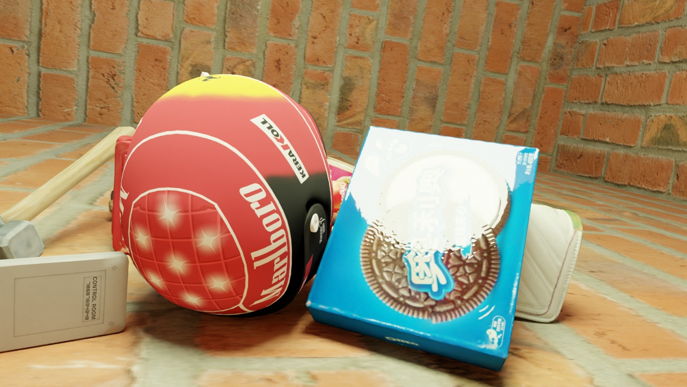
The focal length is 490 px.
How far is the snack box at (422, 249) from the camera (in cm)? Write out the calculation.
Endpoints: (457, 137), (405, 346)
Physical size ≈ 23.1 cm
Apparent size = √((457 − 405)² + (346 − 137)²) = 215 px
Distance from the camera = focal length × physical size ÷ apparent size = 490 × 23.1 ÷ 215 = 52.6 cm
